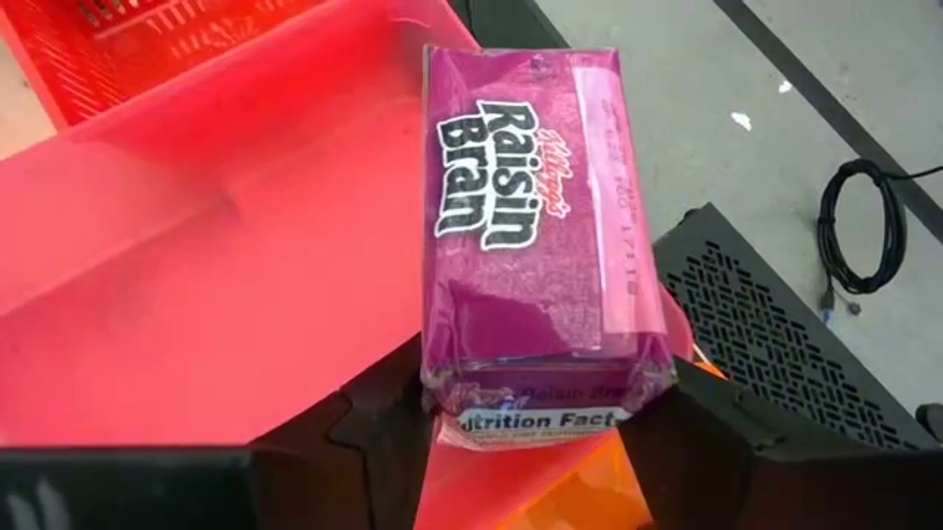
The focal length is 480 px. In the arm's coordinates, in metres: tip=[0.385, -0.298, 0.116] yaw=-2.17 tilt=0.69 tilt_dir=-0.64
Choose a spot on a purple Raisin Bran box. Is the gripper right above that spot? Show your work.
Purple Raisin Bran box: at (523, 221)
Where the gripper would land: (520, 350)
Offset right in the picture ≈ -0.003 m
Offset up in the picture ≈ 0.017 m
Picture right, in the arm's axes = (cos(yaw), sin(yaw)) = (cos(-2.17), sin(-2.17)) = (-0.564, -0.826)
Picture up, in the arm's axes = (-sin(yaw), cos(yaw)) = (0.826, -0.564)
Move = offset right · picture right + offset up · picture up = -0.003 · (-0.564, -0.826) + 0.017 · (0.826, -0.564) = (0.016, -0.007) m
New position = tip + move = (0.385, -0.298) + (0.016, -0.007) = (0.401, -0.305) m
Length of the move = √(0.016² + (-0.007)²) = 0.017 m
Lined up (within 0.02 m)? 0.017 < 0.02, so yes
